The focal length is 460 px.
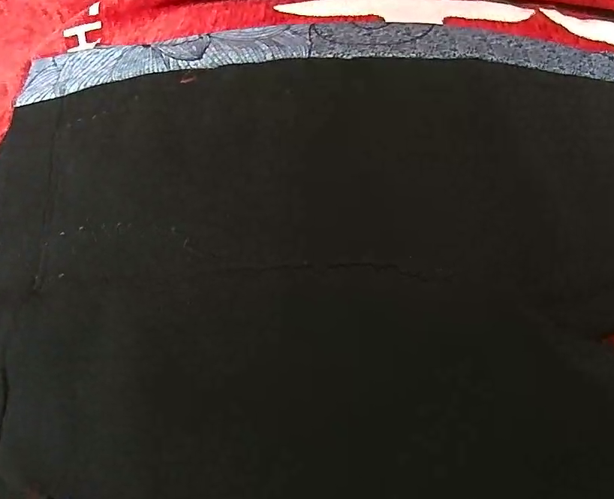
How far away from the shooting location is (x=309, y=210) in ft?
0.661

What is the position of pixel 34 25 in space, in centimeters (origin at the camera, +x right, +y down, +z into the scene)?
(-23.3, -22.4, 33.7)

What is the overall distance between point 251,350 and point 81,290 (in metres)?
0.088

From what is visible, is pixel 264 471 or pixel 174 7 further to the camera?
pixel 174 7

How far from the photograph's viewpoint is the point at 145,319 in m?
0.187

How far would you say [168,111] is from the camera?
0.780 feet

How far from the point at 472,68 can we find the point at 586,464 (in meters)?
0.202

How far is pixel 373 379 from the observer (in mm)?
167

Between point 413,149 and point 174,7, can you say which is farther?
point 174,7

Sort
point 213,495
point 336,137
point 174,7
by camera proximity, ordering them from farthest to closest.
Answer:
point 174,7, point 336,137, point 213,495

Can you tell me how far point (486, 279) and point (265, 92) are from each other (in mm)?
143

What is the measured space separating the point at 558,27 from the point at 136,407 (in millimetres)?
343

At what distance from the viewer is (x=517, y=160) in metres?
0.204

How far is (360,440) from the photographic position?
0.519ft

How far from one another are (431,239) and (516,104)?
0.101 metres

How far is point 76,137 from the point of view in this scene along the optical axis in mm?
239

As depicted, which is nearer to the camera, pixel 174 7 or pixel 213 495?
pixel 213 495

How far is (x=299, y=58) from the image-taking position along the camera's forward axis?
246mm

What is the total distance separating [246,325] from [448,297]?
8.1 centimetres

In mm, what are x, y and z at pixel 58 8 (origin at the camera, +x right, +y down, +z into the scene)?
(-200, -225, 324)

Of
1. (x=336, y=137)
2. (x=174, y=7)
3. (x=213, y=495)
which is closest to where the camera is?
(x=213, y=495)

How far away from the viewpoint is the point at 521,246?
7.31 inches

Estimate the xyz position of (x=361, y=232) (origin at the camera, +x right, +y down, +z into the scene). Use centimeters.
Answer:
(2.3, -0.7, 19.4)
